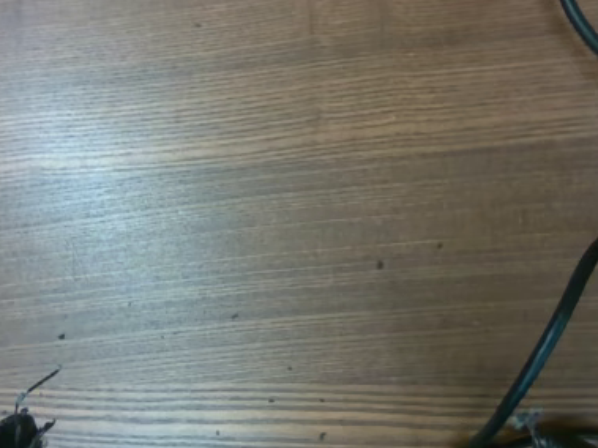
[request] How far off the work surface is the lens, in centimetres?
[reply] 27.3 centimeters.
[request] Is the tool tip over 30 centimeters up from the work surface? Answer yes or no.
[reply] No.
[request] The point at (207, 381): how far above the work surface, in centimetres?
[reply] 0.0 centimeters.
